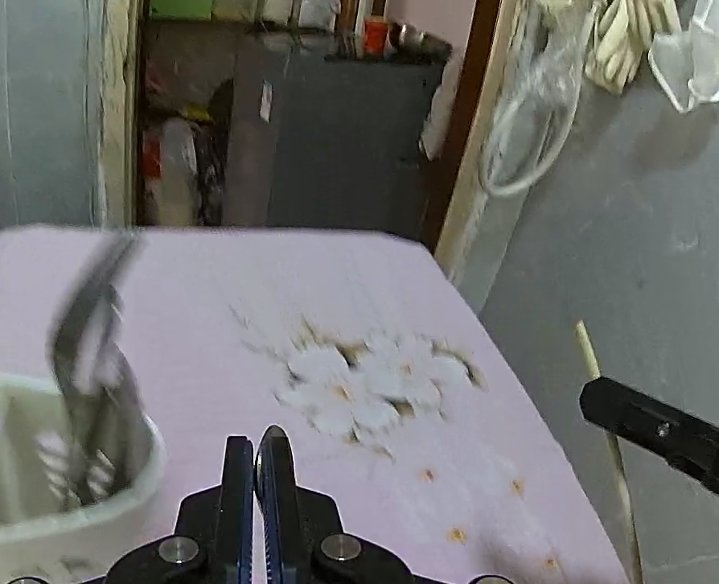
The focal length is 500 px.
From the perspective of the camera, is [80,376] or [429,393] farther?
[429,393]

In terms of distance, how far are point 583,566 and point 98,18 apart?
2.897 ft

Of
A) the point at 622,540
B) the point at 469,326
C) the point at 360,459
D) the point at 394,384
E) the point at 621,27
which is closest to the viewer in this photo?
the point at 360,459

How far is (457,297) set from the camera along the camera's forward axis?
1.753ft

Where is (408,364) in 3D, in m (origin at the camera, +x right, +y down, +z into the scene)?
(0.043, 0.062, 0.425)

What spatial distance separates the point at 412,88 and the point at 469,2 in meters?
0.331

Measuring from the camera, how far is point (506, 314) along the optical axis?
1112 millimetres

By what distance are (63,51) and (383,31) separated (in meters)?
0.896

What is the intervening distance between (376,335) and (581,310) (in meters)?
0.611

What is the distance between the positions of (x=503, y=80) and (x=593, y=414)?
883 millimetres

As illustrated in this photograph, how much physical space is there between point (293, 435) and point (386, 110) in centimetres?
109.8

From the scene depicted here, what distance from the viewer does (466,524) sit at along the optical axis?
0.299 meters

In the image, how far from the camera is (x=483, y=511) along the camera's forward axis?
1.020ft

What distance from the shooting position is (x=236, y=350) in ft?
1.273

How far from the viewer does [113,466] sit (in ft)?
0.487

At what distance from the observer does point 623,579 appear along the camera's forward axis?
283 mm

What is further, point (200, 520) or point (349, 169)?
point (349, 169)

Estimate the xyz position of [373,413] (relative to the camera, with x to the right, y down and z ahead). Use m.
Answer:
(0.012, 0.091, 0.368)

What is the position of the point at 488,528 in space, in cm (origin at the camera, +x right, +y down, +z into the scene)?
(9.4, 15.4, 30.0)

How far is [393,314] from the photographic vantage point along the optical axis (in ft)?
1.580

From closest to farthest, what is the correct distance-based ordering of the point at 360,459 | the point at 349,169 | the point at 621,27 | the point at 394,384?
the point at 360,459 → the point at 394,384 → the point at 621,27 → the point at 349,169

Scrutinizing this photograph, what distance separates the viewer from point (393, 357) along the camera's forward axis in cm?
43.0

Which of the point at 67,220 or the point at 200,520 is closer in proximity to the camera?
the point at 200,520
